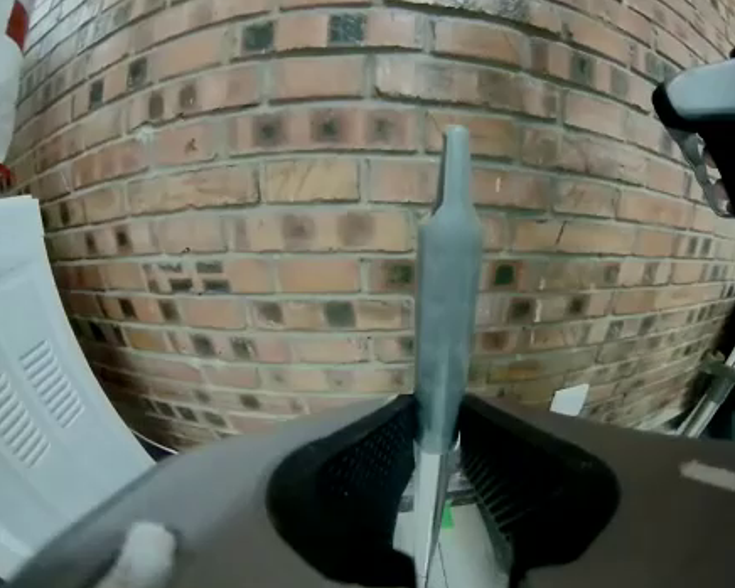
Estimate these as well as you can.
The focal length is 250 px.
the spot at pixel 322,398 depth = 44 centimeters
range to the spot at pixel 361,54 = 23 centimeters
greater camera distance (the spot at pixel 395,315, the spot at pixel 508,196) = the spot at pixel 395,315
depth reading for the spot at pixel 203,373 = 44 centimeters
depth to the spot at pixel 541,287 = 32 centimeters
